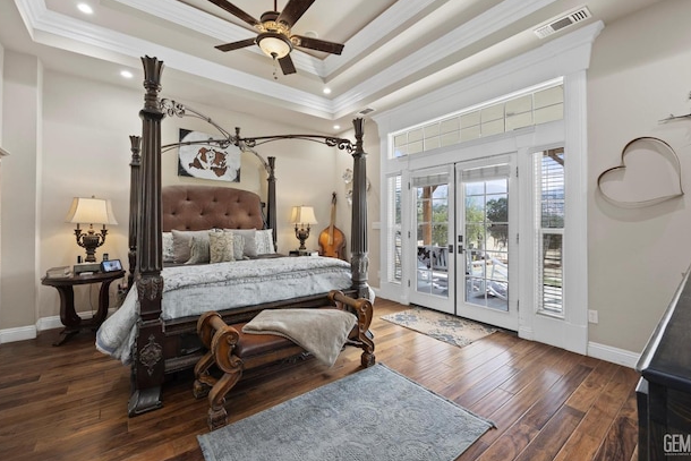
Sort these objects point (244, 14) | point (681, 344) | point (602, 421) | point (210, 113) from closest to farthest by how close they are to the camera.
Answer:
point (681, 344)
point (602, 421)
point (244, 14)
point (210, 113)

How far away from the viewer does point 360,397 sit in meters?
2.15

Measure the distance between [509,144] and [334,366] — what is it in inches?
120

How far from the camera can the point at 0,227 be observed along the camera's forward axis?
3.01 meters

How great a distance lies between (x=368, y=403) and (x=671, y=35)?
3.77 m

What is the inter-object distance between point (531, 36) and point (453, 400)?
3.40m

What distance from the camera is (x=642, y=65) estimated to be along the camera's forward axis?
2.51 m

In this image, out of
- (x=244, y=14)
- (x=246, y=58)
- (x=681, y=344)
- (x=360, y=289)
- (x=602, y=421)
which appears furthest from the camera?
(x=246, y=58)

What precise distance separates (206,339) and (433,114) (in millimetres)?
3863

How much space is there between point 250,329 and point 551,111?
3587 millimetres

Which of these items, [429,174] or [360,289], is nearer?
[360,289]

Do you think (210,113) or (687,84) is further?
(210,113)

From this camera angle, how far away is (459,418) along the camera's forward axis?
1925 millimetres

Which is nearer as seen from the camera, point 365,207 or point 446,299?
point 365,207

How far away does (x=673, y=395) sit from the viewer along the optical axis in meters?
0.52

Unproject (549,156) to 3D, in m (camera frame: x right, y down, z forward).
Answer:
(2.16, -0.78, 3.10)

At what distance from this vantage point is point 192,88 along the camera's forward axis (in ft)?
12.8

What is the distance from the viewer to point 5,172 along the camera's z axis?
3.02 meters

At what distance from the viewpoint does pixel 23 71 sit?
309 centimetres

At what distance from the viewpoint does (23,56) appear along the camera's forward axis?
3.09 meters

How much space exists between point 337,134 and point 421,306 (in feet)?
11.7

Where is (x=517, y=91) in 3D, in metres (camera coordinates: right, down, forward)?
(1.93, -1.57, 3.29)

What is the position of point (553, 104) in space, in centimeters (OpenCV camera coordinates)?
(218, -132, 308)
